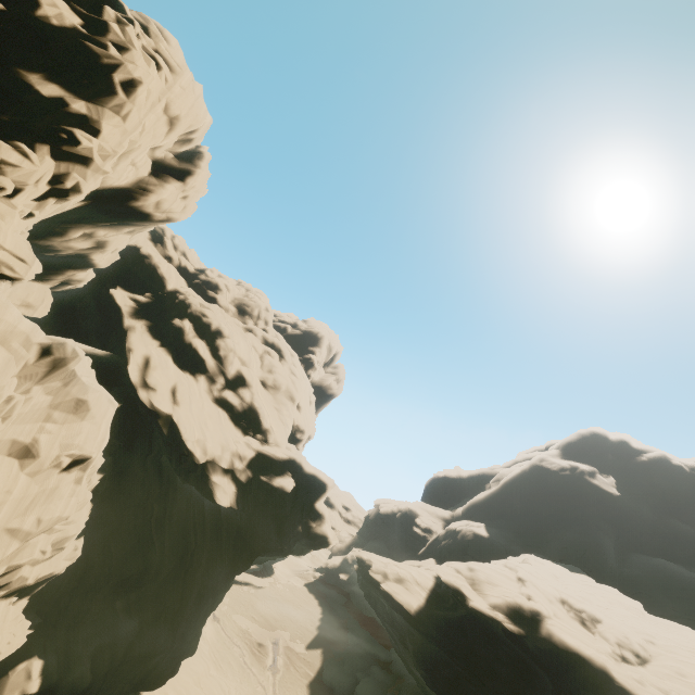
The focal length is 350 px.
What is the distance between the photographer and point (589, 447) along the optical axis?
236 ft

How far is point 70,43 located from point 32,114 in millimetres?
3568

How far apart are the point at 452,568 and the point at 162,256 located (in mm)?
49400

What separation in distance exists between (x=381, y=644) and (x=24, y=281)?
5876 centimetres

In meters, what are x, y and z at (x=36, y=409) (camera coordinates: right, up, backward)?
(-14.29, -2.87, -15.96)

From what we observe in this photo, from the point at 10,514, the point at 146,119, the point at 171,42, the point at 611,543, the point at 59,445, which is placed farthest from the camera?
the point at 611,543

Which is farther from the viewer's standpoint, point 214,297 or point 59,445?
point 214,297

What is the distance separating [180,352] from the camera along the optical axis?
32688 mm

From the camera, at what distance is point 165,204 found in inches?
995

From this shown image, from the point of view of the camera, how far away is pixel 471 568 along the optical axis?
3416 cm

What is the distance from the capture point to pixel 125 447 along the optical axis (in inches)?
945

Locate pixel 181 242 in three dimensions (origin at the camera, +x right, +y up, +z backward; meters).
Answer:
(-23.14, 14.64, -48.56)

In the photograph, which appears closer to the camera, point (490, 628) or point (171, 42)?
point (171, 42)

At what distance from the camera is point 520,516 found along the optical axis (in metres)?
62.7

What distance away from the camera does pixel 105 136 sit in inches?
692

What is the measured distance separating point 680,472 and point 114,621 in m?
87.2

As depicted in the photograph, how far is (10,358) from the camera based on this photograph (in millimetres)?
13617

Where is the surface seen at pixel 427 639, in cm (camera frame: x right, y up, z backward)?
(716, -2616, -3117)

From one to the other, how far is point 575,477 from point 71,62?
77687 mm

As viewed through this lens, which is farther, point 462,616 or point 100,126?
point 462,616

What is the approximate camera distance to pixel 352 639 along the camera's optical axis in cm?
4797

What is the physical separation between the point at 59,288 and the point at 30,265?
20.8m

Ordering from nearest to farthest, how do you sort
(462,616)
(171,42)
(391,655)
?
(171,42)
(462,616)
(391,655)
